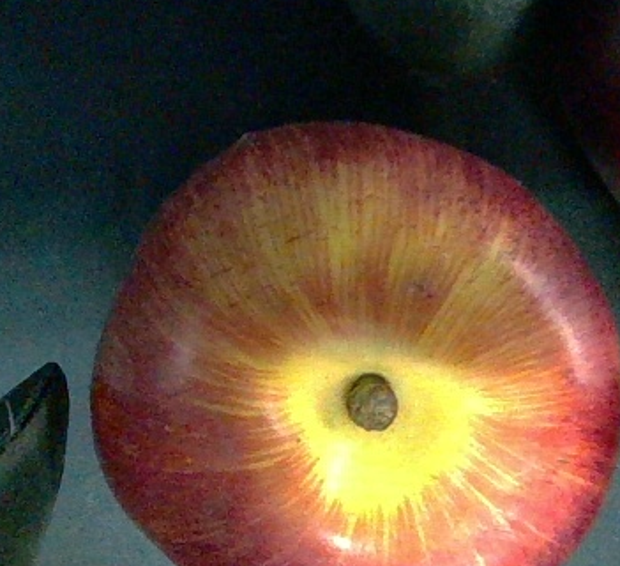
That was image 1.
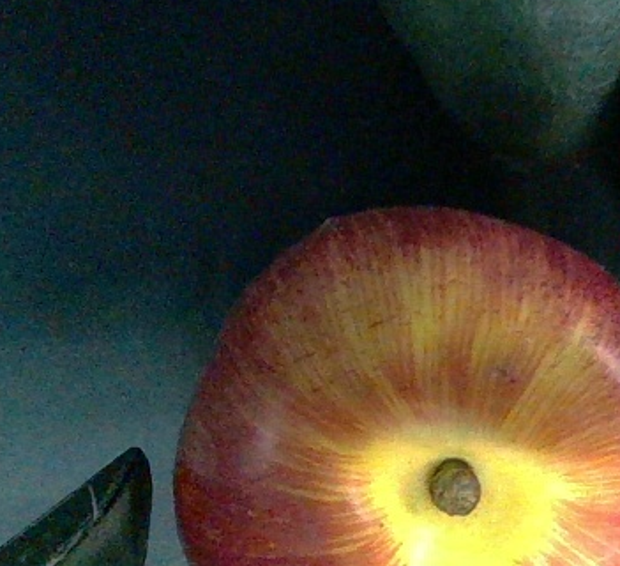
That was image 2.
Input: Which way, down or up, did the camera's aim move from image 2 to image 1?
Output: down
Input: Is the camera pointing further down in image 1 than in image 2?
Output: yes
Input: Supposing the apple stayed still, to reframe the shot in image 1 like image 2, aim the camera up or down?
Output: up
